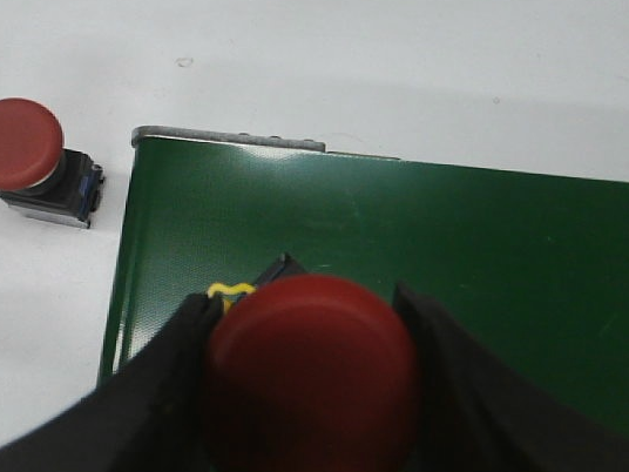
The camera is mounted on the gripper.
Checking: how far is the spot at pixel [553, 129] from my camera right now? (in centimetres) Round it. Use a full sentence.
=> The distance between the lens and the spot at pixel [553, 129] is 34 centimetres.
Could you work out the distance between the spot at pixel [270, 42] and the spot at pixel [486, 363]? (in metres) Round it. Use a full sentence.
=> Taking depth into account, the spot at pixel [270, 42] and the spot at pixel [486, 363] are 0.28 metres apart.
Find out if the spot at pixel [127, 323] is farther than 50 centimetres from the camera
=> nope
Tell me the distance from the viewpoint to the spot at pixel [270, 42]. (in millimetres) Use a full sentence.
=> Measured from the camera, the spot at pixel [270, 42] is 329 millimetres away.
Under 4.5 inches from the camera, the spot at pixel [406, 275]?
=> nope
